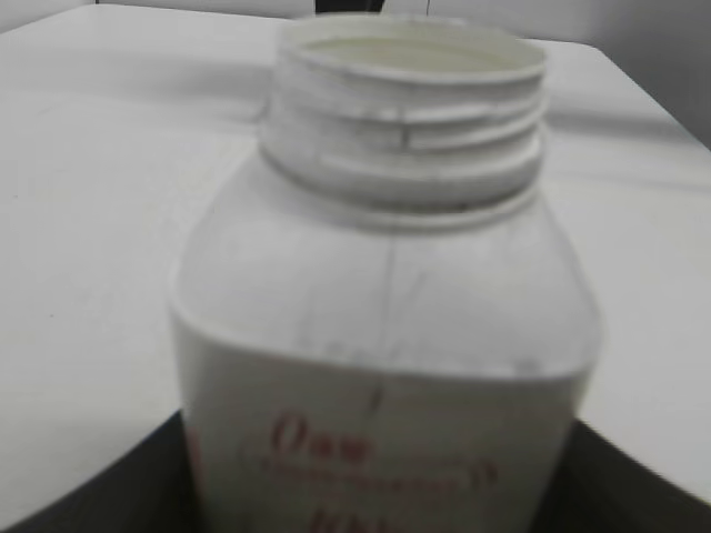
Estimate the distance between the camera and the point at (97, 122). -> 35.7 centimeters
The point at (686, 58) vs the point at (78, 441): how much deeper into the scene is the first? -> 44.3 centimeters
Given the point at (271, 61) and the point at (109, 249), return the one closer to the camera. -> the point at (109, 249)
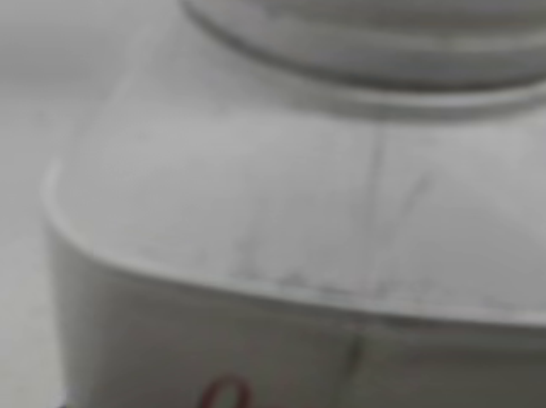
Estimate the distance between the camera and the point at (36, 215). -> 23.1 centimeters
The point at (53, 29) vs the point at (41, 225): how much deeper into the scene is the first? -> 9.5 centimeters
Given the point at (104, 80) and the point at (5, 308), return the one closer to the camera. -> the point at (5, 308)
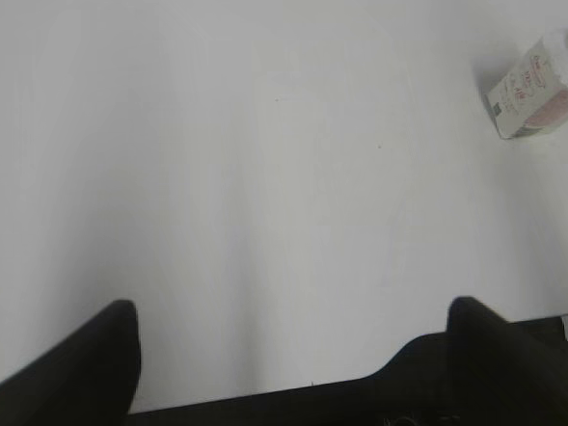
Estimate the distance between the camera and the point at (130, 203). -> 40.1 centimeters
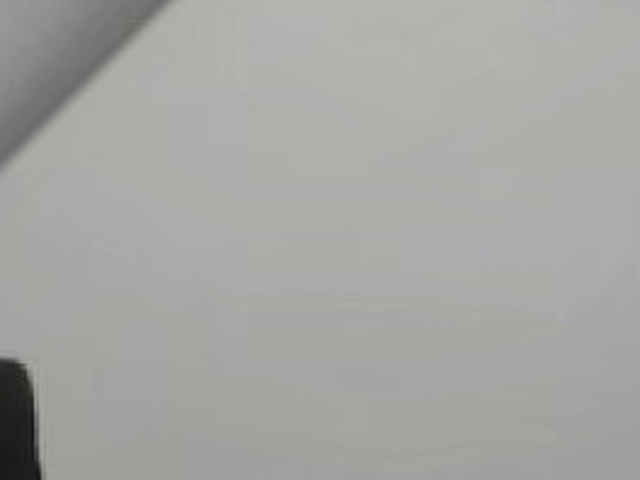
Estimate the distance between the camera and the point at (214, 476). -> 39.3 centimeters
